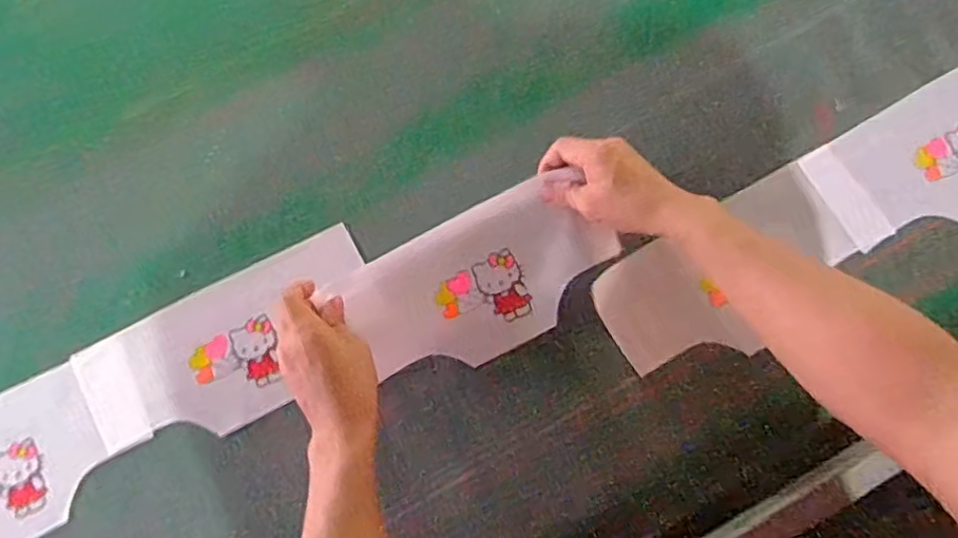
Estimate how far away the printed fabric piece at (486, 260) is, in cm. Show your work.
Endpoints: (374, 362), (616, 232)
True size ≈ 25.6 cm
Size in the image = √((616 − 374)² + (362 − 232)²) = 275 px
Focal length ≈ 650 px
Depth = focal length × true size / size in the image = 650 × 25.6 / 275 = 60.5 cm
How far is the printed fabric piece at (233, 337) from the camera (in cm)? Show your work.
Endpoints: (86, 403), (363, 263)
True size ≈ 29.7 cm
Size in the image = √((363 − 86)² + (403 − 263)²) = 310 px
Depth = focal length × true size / size in the image = 650 × 29.7 / 310 = 62.3 cm
